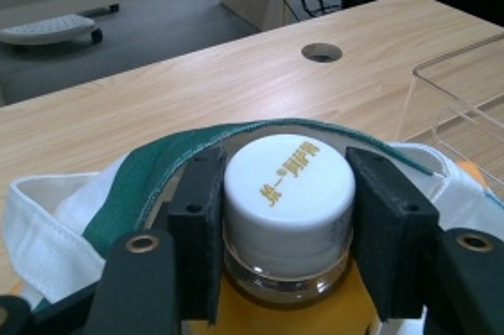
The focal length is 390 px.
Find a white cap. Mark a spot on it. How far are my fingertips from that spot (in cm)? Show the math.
Where the fingertips would meet: at (279, 183), depth ~ 11.4 cm
White cap: at (289, 178), depth ~ 8.3 cm
Ahead = object depth - fingertip depth = 8.3 - 11.4 = -3.1 cm
Right of the fingertips ~ 0.0 cm
Down from the fingertips ~ -0.3 cm
Straight-line distance = sqrt(ahead**2 + right**2 + down**2) = sqrt((-3.1)**2 + 0.0**2 + (-0.3)**2) = 3.1 cm
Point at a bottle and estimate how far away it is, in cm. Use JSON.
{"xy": [296, 317], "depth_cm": 8.3}
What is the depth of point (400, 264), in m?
0.07
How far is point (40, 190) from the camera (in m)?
0.23
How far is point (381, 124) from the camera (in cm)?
37.0
